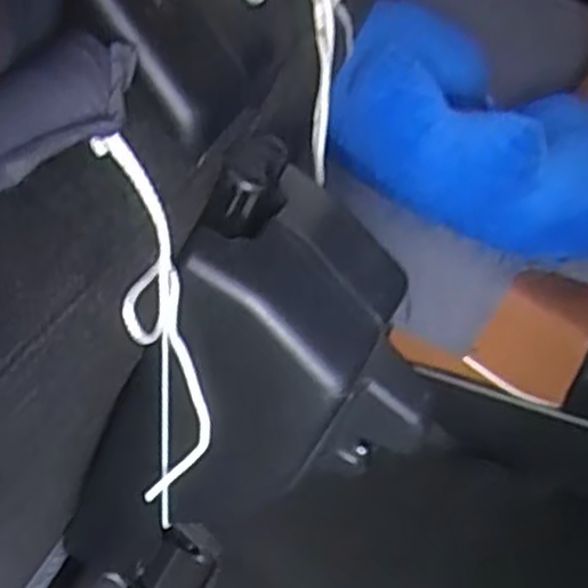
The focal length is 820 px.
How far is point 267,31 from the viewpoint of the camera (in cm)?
41.4

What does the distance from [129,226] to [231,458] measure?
0.572 feet

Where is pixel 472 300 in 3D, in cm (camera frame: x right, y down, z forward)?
(15.1, 0.9, 74.1)

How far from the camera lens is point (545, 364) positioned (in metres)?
0.737

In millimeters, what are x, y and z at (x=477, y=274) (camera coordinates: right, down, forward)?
(153, -13, 730)

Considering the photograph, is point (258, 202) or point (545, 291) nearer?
point (258, 202)

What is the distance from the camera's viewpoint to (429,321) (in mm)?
754

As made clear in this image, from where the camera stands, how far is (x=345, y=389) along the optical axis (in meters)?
0.401

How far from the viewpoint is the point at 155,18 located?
0.358 meters

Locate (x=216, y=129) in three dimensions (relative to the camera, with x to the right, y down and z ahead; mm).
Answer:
(-36, -72, 375)

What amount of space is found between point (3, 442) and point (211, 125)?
0.551 feet

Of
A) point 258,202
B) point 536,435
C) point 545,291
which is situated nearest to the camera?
point 258,202

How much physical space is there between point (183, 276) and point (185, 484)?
0.160 metres

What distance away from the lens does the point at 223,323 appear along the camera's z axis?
1.271 ft

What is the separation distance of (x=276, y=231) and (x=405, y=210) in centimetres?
33.7

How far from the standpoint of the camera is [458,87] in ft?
2.810

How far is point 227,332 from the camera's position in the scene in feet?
1.280

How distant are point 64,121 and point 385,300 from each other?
7.69 inches

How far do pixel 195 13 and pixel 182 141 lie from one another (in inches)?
2.24

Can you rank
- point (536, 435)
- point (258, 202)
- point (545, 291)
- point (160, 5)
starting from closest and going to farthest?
point (160, 5), point (258, 202), point (545, 291), point (536, 435)

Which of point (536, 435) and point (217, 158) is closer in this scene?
point (217, 158)

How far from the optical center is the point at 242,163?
0.379 meters
